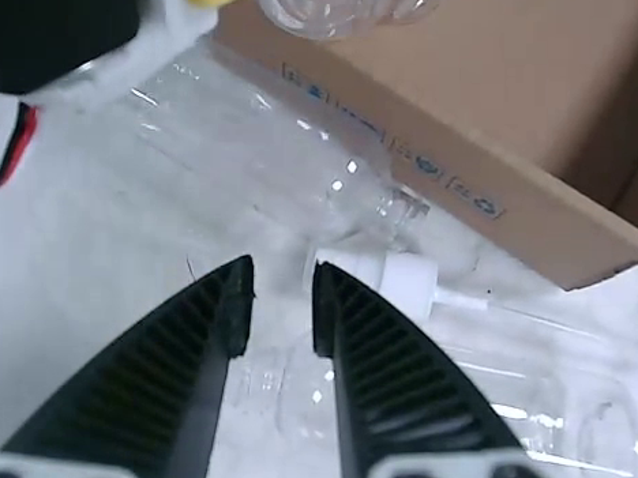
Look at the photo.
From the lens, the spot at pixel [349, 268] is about 213 millimetres away.
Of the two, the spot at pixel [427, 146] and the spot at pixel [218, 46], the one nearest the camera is the spot at pixel [427, 146].
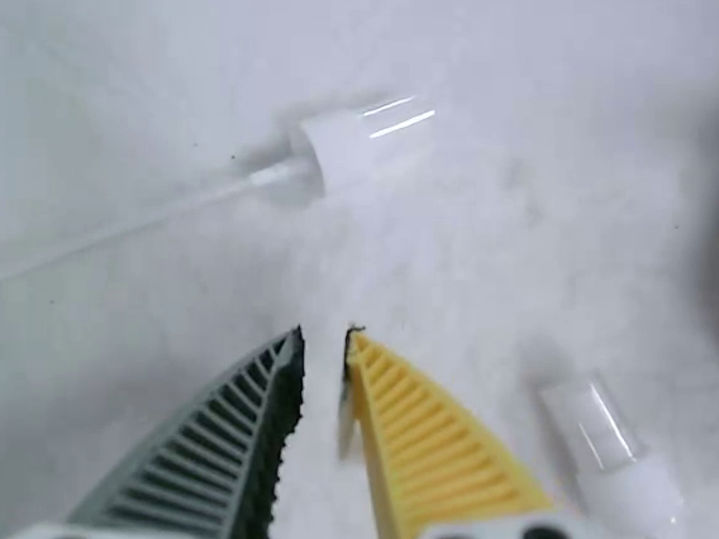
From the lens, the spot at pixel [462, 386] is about 159 millimetres away.
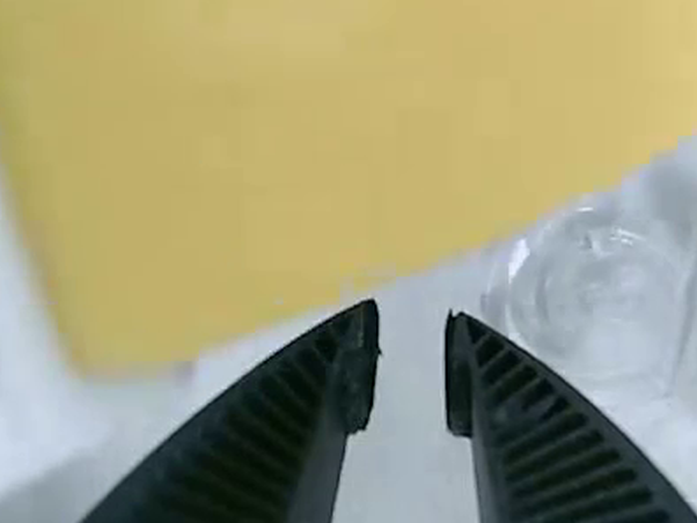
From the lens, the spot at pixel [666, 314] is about 237 millimetres away.
